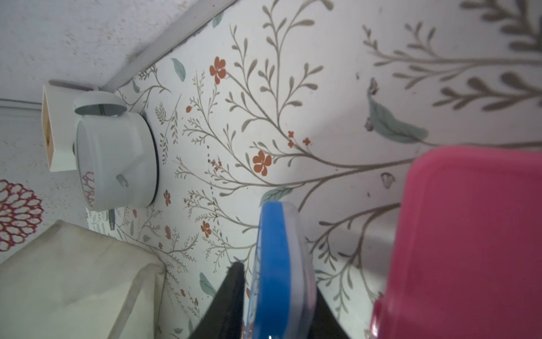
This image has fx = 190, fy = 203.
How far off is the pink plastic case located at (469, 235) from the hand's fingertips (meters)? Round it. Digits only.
0.08
